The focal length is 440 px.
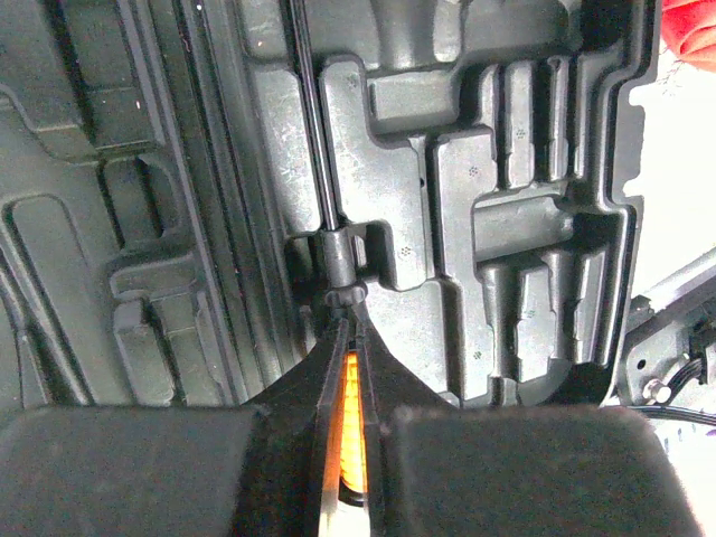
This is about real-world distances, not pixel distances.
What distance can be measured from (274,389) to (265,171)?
0.07 meters

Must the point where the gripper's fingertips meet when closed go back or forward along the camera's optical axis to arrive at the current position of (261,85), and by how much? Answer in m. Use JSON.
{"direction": "back", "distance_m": 0.024}

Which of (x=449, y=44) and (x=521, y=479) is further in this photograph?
(x=449, y=44)

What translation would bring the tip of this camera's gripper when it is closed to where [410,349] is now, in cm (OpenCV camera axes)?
(2.4, 1.2, 2.9)

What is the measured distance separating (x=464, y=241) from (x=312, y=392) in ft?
0.32

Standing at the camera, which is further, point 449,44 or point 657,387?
point 657,387

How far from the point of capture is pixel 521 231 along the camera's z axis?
0.19 metres

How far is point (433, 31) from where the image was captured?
0.466 feet

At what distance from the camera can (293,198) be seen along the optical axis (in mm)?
140

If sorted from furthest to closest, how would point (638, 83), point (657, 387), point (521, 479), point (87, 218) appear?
point (657, 387) > point (638, 83) > point (87, 218) > point (521, 479)

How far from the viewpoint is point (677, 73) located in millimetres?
195

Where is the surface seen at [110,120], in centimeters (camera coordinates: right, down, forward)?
(-7.1, -4.4, 12.2)

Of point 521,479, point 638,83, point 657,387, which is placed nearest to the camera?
point 521,479

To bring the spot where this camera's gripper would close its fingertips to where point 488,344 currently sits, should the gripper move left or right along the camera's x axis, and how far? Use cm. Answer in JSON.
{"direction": "right", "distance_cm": 5.7}

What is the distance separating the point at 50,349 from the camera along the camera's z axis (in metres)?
0.13

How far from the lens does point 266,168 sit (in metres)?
0.13

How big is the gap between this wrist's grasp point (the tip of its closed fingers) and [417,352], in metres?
0.04

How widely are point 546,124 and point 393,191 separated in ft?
0.22

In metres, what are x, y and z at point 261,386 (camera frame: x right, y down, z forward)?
(-0.034, 0.038, 0.148)

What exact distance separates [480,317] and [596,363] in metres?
0.07

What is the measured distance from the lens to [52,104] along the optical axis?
0.363 feet

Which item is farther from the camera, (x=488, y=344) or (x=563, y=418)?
(x=488, y=344)

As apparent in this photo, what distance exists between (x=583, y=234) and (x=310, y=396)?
0.16 meters

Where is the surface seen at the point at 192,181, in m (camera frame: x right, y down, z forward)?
(-0.049, -0.027, 0.126)

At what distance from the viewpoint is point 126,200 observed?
0.433ft

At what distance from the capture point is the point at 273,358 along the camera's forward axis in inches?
5.84
